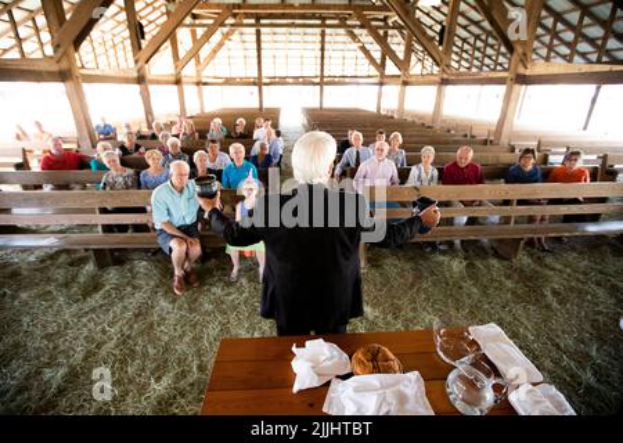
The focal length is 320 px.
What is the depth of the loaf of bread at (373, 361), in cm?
139.6
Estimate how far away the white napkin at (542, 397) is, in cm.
124.2
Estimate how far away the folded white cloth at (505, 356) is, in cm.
147.4
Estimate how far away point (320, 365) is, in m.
1.40
